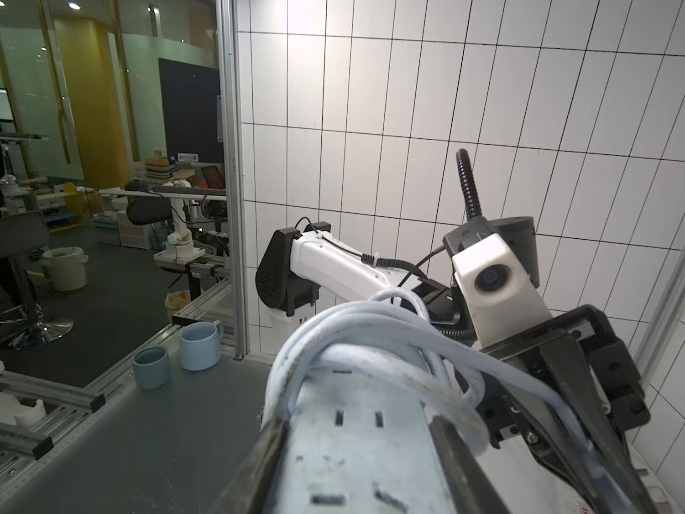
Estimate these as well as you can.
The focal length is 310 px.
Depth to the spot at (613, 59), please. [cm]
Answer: It's roughly 55.2 centimetres from the lens.
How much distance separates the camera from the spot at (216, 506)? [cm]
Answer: Estimated at 6.6 centimetres.
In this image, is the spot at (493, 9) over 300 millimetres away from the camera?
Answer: yes
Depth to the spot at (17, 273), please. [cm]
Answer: Approximately 215.7 centimetres.
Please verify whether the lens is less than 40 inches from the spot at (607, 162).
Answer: yes
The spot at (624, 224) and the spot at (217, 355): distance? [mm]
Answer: 1033 millimetres
